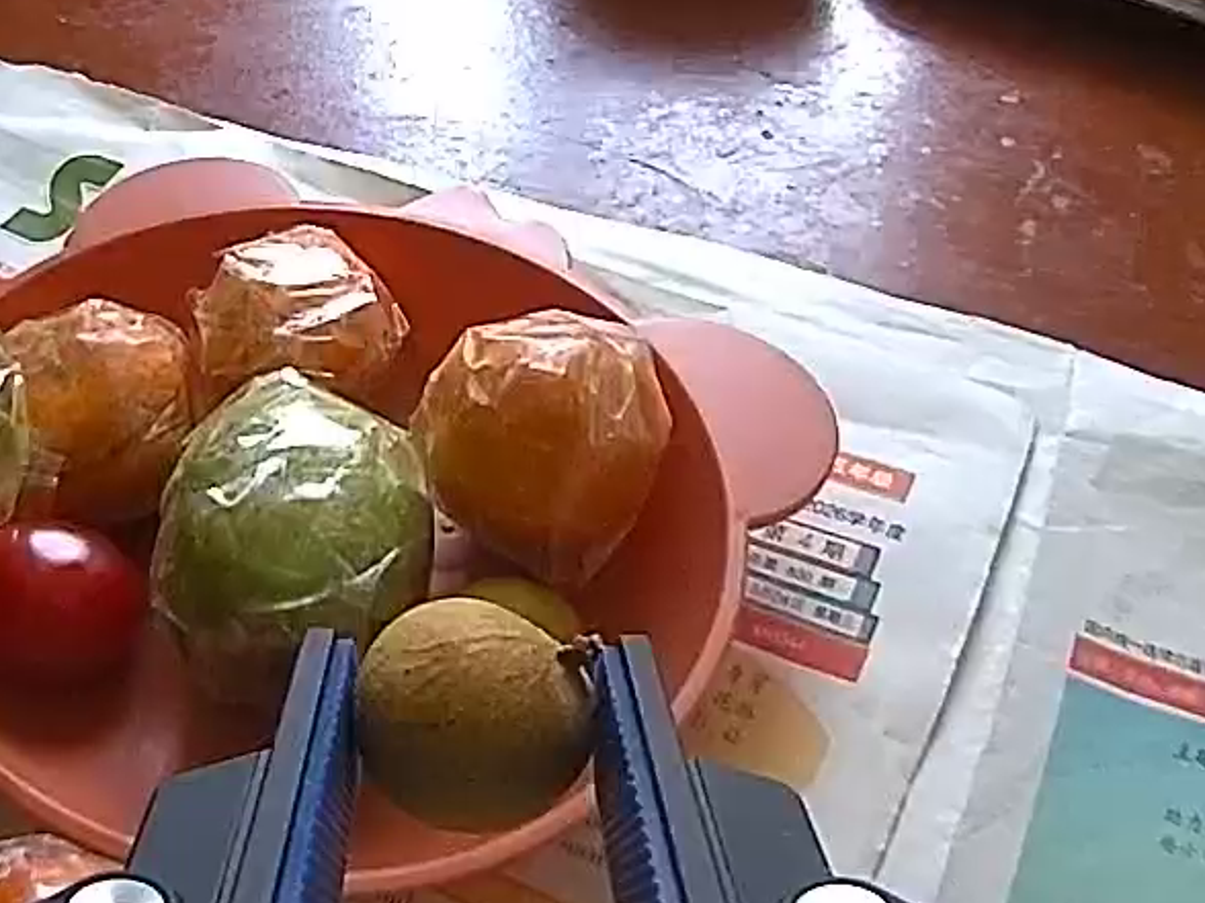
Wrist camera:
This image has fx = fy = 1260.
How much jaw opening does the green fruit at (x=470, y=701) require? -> 22 mm
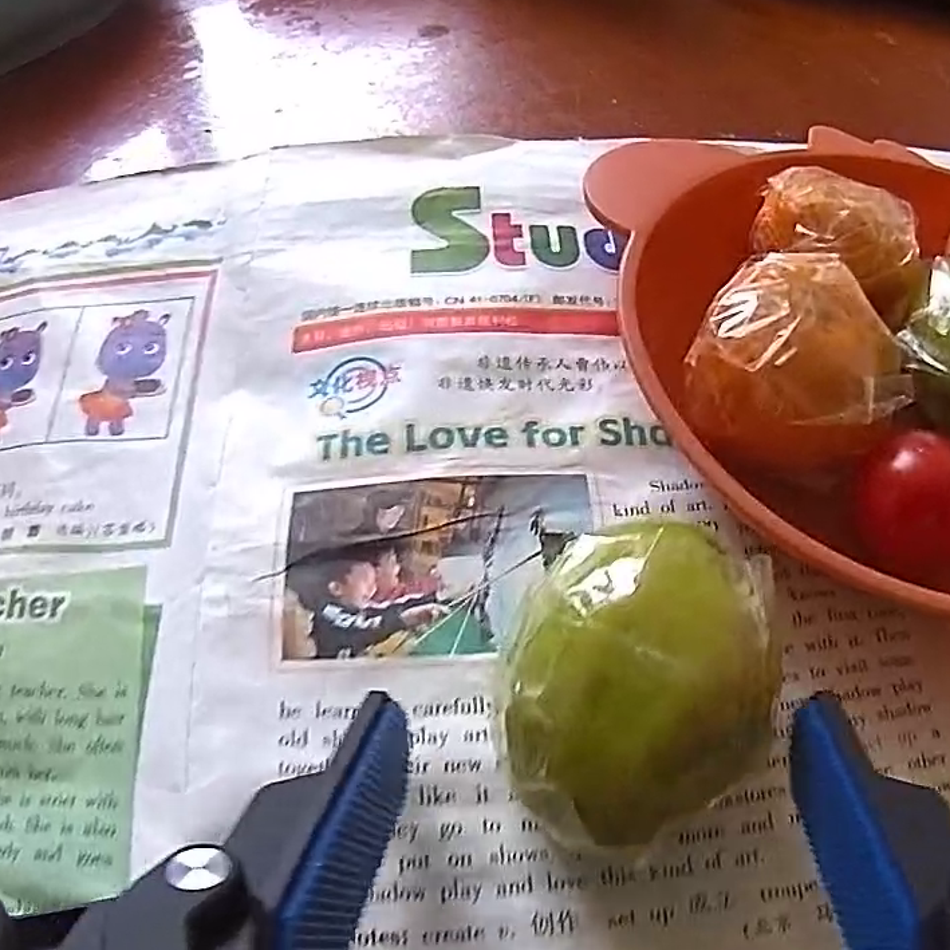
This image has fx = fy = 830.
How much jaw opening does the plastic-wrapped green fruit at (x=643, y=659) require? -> 38 mm
